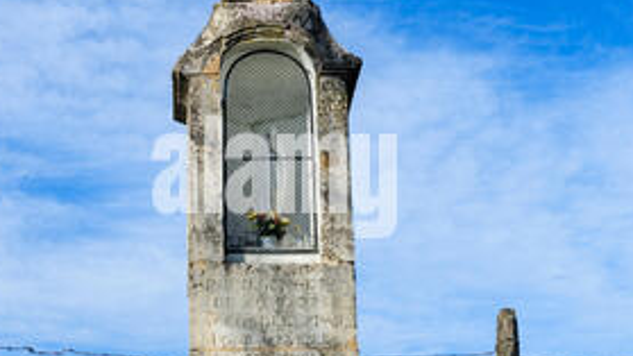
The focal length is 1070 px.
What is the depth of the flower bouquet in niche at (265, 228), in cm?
771.9
